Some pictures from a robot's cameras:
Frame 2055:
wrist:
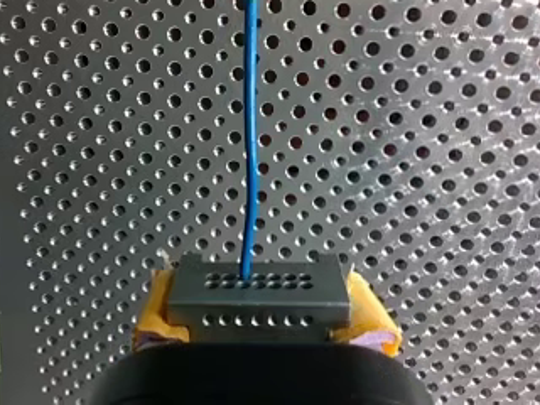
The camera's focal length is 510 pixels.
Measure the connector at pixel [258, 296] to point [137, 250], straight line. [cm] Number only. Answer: 27.6
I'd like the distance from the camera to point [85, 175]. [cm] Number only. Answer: 35.1
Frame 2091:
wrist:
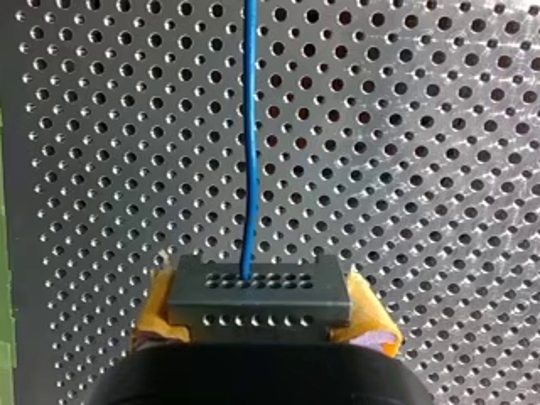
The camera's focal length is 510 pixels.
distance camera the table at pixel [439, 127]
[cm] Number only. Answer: 33.9
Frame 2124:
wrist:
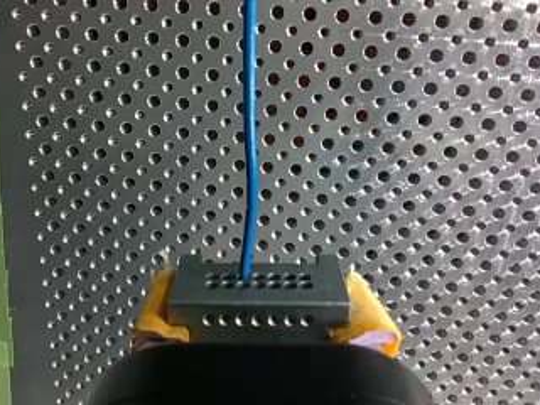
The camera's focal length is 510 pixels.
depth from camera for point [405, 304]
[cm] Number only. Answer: 38.6
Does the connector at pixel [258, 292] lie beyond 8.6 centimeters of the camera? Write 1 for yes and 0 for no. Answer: 1
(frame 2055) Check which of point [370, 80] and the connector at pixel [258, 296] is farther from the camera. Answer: point [370, 80]
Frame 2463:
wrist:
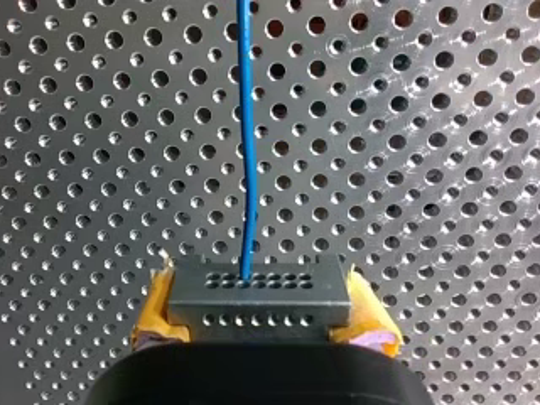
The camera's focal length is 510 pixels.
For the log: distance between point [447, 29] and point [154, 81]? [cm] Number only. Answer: 14.6
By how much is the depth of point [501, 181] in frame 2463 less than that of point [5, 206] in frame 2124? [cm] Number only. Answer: 10.6
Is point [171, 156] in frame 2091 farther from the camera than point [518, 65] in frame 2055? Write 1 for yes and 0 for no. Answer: 1
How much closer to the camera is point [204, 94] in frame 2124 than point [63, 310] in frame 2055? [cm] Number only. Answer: 5.4
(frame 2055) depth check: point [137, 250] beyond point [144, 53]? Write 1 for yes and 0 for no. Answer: 1
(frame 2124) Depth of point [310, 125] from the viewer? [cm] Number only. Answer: 34.4
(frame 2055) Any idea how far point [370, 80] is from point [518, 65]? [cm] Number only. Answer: 8.5
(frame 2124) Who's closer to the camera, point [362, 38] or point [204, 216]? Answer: point [362, 38]
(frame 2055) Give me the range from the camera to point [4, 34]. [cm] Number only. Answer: 32.2
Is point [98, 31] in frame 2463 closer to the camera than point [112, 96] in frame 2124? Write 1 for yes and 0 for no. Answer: 1
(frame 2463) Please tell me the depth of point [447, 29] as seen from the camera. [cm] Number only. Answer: 24.5
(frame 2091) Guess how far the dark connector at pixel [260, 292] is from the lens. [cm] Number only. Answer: 11.4
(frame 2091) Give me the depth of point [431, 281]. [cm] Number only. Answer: 37.8
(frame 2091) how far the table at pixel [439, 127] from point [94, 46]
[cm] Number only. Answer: 23.4
